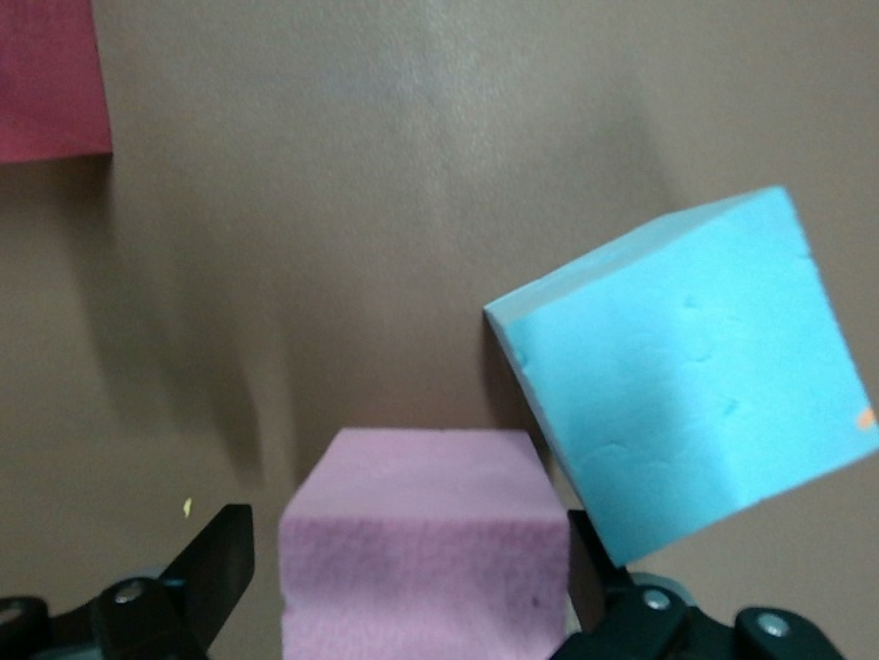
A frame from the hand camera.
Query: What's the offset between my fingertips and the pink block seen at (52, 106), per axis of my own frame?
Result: 9.0 cm left, then 12.3 cm up, then 1.8 cm back
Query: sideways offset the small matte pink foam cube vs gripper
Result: 0.7 cm right
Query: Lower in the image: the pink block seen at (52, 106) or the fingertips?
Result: the fingertips
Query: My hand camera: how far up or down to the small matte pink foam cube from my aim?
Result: 2.7 cm up
